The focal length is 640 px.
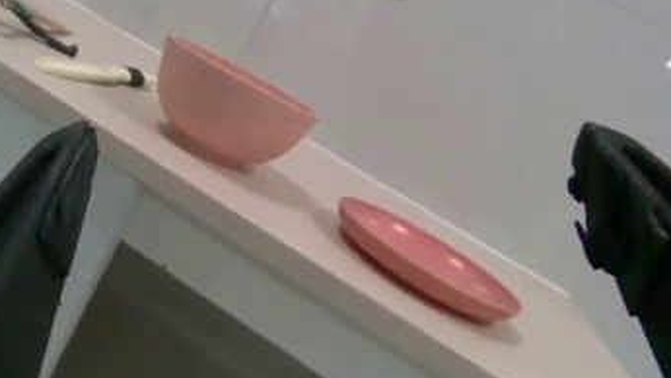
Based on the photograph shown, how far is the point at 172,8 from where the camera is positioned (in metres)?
1.052

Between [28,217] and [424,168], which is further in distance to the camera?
[424,168]

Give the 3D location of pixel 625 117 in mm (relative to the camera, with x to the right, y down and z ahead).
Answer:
(396, -98, 893)

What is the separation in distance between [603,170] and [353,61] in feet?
2.910

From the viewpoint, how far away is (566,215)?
931mm

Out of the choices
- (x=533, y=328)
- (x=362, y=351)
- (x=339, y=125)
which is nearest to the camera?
(x=362, y=351)

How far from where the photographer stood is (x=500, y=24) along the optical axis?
36.04 inches

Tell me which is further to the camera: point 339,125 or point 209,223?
point 339,125

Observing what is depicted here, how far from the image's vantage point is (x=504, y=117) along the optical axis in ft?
3.062

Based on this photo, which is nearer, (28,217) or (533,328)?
(28,217)

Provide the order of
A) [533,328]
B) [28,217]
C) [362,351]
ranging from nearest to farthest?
[28,217], [362,351], [533,328]

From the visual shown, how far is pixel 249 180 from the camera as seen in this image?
0.511 metres

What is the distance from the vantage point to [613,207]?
11.2cm

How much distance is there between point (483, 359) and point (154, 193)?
237mm

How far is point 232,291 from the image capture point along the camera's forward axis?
0.422m

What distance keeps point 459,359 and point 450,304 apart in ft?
0.244

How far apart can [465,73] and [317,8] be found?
25.0 cm

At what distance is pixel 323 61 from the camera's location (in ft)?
3.261

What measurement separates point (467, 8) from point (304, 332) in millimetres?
657

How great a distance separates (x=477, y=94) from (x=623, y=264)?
857 millimetres

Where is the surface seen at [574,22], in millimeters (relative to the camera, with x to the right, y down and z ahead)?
(330, -231, 891)

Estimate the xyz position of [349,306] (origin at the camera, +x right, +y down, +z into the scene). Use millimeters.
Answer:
(7, 71, 390)

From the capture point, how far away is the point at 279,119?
47.6 cm
